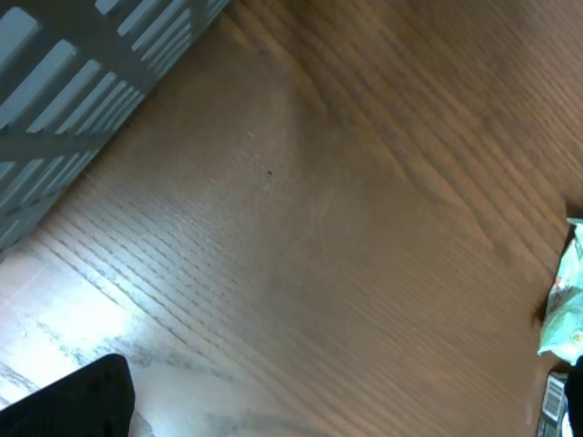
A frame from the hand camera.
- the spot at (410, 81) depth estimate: 12.0 inches
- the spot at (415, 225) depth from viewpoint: 12.5 inches
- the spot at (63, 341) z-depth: 11.8 inches
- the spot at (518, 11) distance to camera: 12.1 inches
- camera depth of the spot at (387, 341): 12.8 inches
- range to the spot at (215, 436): 12.5 inches
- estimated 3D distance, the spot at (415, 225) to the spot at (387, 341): 3.5 inches
